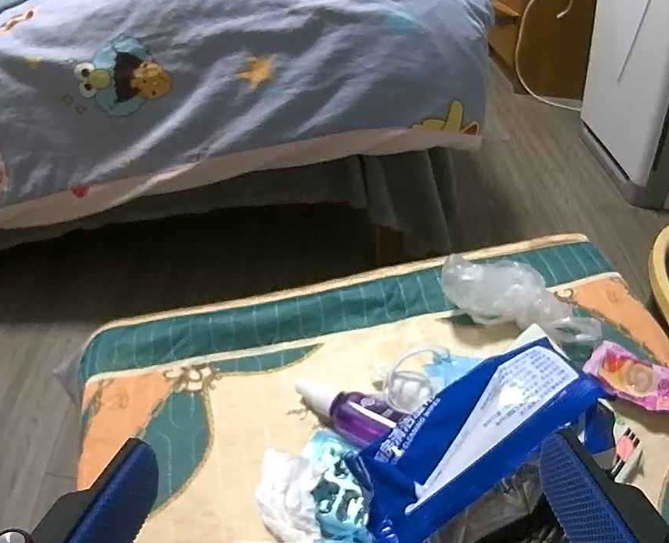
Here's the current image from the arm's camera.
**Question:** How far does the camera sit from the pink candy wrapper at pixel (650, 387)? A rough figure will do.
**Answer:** 31cm.

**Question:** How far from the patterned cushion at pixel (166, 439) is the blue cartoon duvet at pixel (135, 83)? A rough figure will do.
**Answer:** 48cm.

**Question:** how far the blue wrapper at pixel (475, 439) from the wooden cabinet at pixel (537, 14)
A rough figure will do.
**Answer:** 143cm.

